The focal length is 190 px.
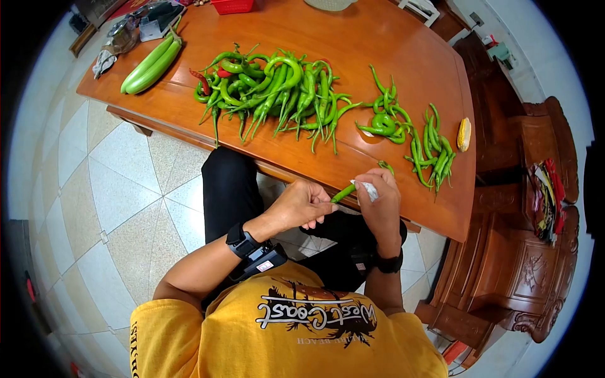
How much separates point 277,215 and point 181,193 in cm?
75.1

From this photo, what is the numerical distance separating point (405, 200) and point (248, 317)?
370 millimetres

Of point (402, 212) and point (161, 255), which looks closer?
point (402, 212)

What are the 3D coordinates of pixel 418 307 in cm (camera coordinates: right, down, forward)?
(82.0, 84.8, 102.3)

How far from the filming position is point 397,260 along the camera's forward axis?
293mm

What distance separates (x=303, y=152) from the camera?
0.34 m

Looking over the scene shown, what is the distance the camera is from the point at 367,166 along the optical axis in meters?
0.36

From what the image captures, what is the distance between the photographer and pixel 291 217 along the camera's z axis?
0.27 m

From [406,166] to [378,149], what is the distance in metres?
0.08

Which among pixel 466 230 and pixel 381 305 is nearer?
pixel 381 305

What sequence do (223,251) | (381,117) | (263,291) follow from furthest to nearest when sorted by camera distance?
(381,117)
(223,251)
(263,291)

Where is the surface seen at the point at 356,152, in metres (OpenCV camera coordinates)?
(0.098, -0.069, 0.357)

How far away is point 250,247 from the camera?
9.96 inches

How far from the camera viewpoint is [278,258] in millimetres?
281

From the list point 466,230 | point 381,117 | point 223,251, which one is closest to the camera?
point 223,251

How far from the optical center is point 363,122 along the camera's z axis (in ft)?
1.20

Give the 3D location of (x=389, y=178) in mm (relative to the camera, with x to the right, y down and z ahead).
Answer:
(142, -18, 303)

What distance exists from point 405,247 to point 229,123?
1.15m

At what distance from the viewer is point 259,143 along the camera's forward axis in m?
0.32

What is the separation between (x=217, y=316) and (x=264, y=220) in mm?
144

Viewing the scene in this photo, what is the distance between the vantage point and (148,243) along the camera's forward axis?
71.0 centimetres

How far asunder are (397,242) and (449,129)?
1.420 feet

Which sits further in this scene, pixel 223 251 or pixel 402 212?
pixel 402 212
